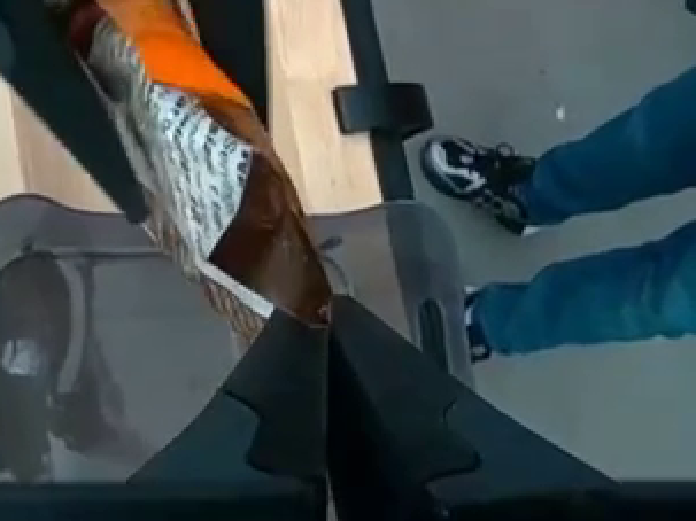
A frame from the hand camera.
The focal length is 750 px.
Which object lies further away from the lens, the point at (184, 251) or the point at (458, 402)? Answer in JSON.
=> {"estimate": "point at (184, 251)"}
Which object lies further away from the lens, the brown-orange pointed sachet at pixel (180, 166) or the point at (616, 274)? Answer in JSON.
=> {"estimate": "point at (616, 274)"}
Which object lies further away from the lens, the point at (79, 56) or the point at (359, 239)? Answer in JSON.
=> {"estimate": "point at (359, 239)"}
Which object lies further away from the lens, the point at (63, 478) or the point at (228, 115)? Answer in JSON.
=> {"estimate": "point at (63, 478)"}
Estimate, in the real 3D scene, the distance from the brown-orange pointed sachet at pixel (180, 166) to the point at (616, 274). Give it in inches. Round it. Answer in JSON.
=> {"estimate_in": 42}
